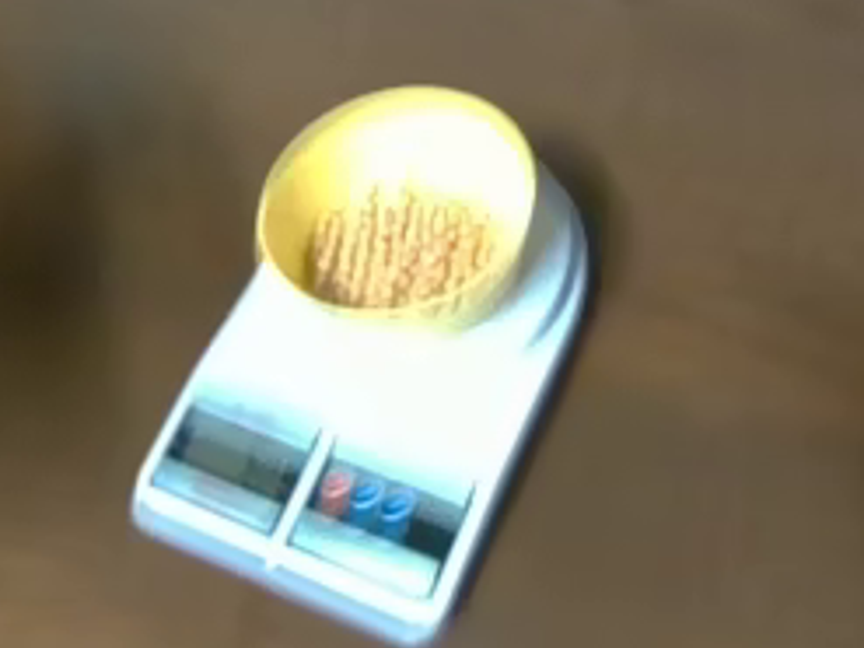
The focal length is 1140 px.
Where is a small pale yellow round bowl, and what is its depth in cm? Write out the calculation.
Location: (421, 138)
Edges: (267, 181), (526, 225)
Apparent size = sqrt((526 - 267)^2 + (225 - 181)^2) = 263 px
Actual size ≈ 11.6 cm
Distance from the camera = focal length * actual size / apparent size = 1140 * 11.6 / 263 = 50.3 cm
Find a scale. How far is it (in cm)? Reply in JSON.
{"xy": [344, 432], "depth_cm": 48.7}
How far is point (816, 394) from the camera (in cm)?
47.5
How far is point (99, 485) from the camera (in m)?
0.520
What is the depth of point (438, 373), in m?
0.487
